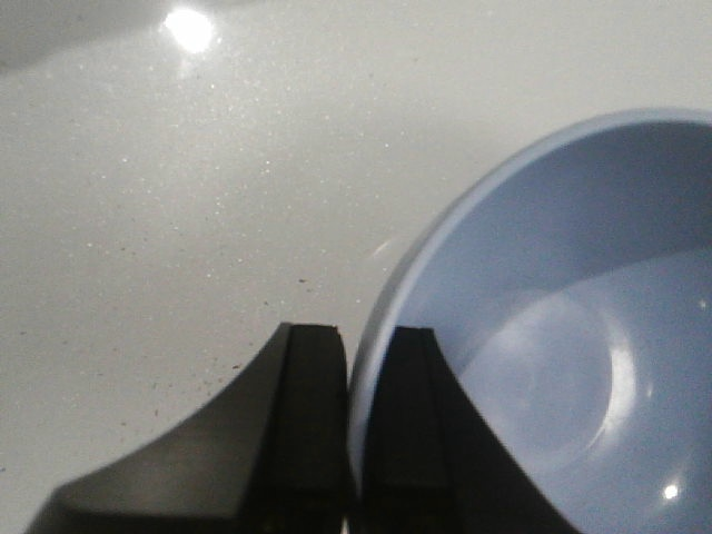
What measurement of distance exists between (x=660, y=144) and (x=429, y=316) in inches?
2.69

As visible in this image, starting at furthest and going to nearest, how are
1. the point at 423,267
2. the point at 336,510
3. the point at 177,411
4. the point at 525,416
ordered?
the point at 177,411 → the point at 525,416 → the point at 423,267 → the point at 336,510

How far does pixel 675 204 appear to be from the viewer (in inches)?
5.64

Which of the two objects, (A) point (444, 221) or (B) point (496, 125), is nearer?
(A) point (444, 221)

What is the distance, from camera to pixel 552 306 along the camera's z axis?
0.160m

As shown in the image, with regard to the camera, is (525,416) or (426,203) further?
(426,203)

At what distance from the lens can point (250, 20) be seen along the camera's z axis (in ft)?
0.630

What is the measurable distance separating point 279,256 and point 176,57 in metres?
0.078

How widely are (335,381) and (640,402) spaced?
0.112 meters

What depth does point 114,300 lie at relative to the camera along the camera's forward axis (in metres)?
0.184

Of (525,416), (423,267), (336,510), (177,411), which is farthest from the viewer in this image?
(177,411)

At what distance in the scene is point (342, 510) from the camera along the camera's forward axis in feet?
0.230

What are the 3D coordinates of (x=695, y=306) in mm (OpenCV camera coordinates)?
(96, 18, 156)

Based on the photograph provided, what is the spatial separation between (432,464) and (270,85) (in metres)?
0.150

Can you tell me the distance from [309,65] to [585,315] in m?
0.122

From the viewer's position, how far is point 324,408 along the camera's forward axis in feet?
0.280

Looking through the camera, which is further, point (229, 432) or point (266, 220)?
point (266, 220)

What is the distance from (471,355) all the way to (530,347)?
0.059 feet

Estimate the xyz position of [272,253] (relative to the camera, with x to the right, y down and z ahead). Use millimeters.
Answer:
(-29, 4, 187)

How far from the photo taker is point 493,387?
0.520 feet

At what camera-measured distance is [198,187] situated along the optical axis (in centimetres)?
18.8

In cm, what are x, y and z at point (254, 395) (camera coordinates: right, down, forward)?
(-1.6, 2.4, 8.4)

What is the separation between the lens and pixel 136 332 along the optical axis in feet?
0.602
